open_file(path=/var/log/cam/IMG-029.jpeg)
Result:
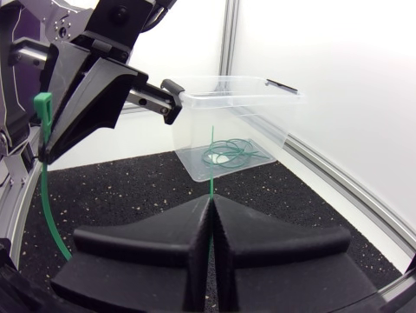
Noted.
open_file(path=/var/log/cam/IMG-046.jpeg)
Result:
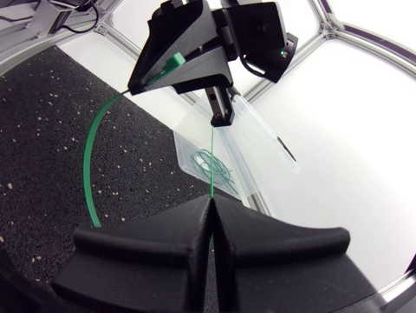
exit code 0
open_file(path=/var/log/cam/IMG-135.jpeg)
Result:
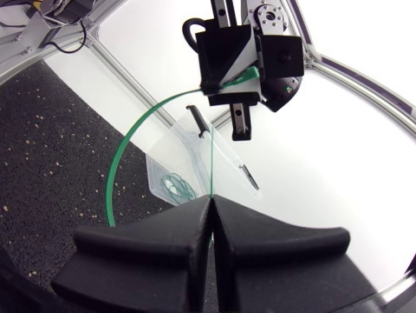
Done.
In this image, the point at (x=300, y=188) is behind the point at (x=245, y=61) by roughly 46.3 centimeters.
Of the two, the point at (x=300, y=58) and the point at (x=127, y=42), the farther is the point at (x=127, y=42).
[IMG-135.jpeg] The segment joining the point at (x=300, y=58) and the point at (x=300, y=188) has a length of 51.4 centimeters.
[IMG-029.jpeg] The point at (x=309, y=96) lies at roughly 49.2 centimeters from the camera.
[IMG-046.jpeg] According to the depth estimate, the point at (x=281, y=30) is 13.1 centimeters from the camera.
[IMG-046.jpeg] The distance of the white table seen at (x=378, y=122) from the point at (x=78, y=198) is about 73.1 centimeters.
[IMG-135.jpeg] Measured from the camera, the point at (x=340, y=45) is 57.6 centimeters away.
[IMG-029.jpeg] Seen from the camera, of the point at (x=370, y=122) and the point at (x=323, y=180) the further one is the point at (x=323, y=180).
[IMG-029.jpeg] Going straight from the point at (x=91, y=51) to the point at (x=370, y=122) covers 51.4 centimeters.
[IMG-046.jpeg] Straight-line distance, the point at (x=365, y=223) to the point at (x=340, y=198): 11.0 centimeters.
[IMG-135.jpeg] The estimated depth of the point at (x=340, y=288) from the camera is 2.5 centimeters.
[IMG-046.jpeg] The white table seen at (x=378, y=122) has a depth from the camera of 43.5 centimeters.
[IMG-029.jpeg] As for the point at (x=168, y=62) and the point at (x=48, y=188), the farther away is the point at (x=168, y=62).
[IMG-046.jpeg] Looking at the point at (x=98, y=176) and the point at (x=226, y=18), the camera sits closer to the point at (x=226, y=18).
